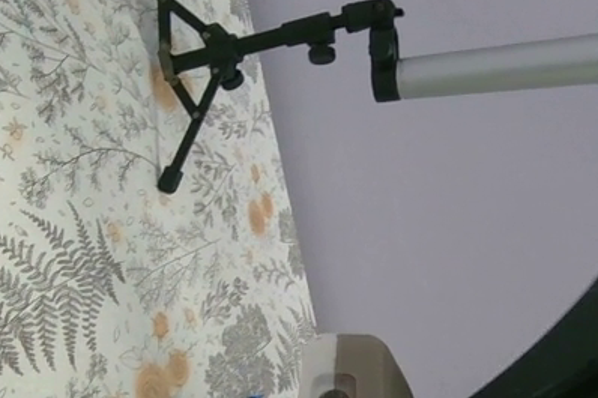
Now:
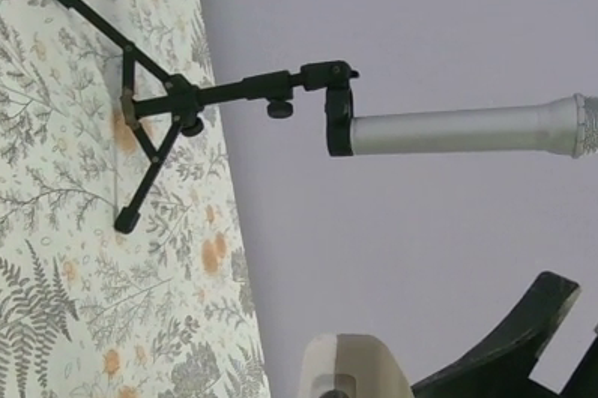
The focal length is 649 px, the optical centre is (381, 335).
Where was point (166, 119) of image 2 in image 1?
[205, 73]
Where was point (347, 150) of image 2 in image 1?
[394, 95]
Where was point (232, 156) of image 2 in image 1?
[276, 113]
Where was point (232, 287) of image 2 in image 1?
[280, 248]
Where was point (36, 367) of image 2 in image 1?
[85, 330]
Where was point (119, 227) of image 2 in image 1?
[162, 187]
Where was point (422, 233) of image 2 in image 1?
[475, 185]
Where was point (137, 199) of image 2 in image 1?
[179, 157]
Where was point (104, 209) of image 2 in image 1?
[146, 169]
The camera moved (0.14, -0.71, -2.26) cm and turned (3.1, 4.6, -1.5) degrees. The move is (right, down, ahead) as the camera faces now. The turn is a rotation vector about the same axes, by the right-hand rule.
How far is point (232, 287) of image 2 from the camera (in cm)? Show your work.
Same point in image 1: (280, 248)
Lens distortion: small
Without the rotation = (280, 248) rotated by (-3.1, -4.6, 1.5) degrees = (228, 279)
Parallax in y = 279 − 287 = -8 px, too small to triangulate
Depth by eye ≈ 77.7 cm
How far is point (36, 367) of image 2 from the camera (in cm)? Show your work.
Same point in image 1: (85, 330)
Lens distortion: small
Without the rotation = (85, 330) rotated by (-3.1, -4.6, 1.5) degrees = (19, 357)
Parallax in x = 19 − 36 = -17 px
Pixels from centre = 19 − 381 = -362 px
Depth = (focal length × move right − pixels from centre × move ahead) / parallax = (649 × 0.14 − (-362) × (-2.26)) / (-17) = (90.86 − 818.12) / (-17) = -727.26 / (-17) = 42.8 cm
